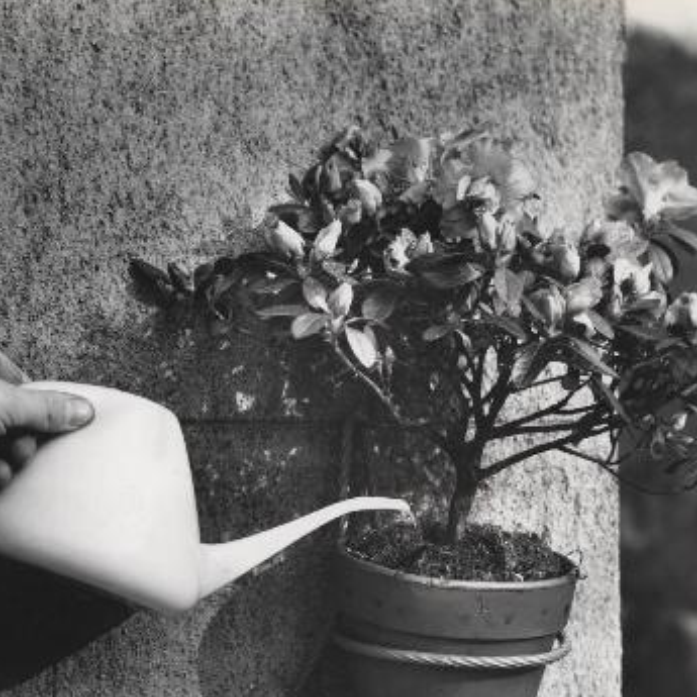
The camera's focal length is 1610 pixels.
Let me know the length of the plastic watering can. A rough figure will do.
Maybe 206 millimetres.

Camera distance of the rope around pot at (455, 659)? A rough figure will do.
The camera is 868 millimetres from the rope around pot at (455, 659).

Give the depth of the plastic watering can relative to the camera. A rough figure will do.
Around 835 millimetres.

How distant is the plastic watering can at (130, 508) from the flower pot at (445, 671)? A rough figure will do.
It's about 191 millimetres.

